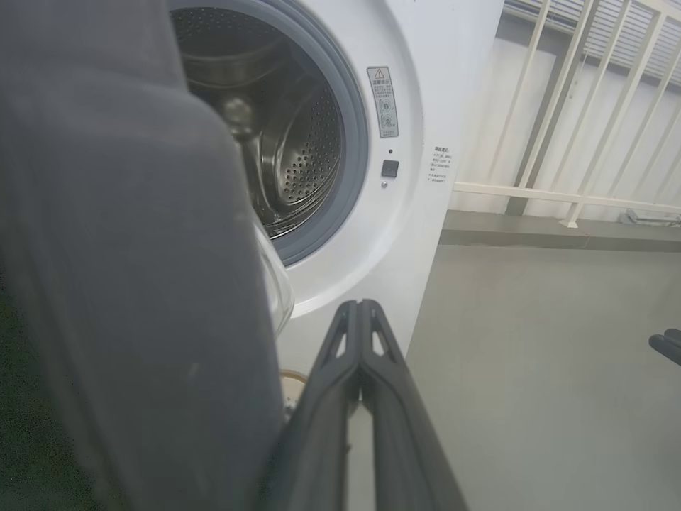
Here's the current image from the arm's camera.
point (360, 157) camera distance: 43.5 cm
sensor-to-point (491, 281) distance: 116.1 cm
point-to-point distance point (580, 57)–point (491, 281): 88.7 cm
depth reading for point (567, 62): 118.7 cm
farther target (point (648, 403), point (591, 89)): Point (591, 89)
